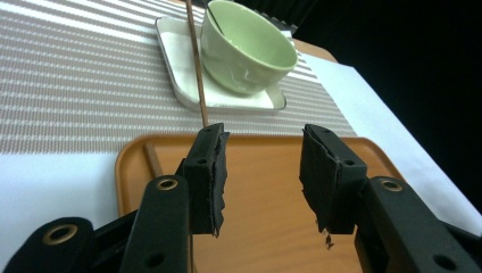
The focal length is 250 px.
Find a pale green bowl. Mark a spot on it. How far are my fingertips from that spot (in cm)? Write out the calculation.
Where the fingertips would meet: pixel (262, 153), depth ≈ 11.4 cm
Pale green bowl: pixel (247, 63), depth ≈ 24.4 cm
Forward = object depth - fingertip depth = 24.4 - 11.4 = 13.0 cm
Right of the fingertips ≈ -0.4 cm
Down from the fingertips ≈ -8.0 cm
Total distance = √(forward² + right² + down²) = √(13.0² + (-0.4)² + (-8.0)²) = 15.3 cm
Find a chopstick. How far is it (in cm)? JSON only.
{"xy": [193, 31], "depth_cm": 30.5}
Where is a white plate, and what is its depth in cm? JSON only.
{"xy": [225, 100], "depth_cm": 28.7}
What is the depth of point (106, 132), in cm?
19.3
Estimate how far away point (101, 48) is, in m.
0.25
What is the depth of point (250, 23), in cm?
32.5
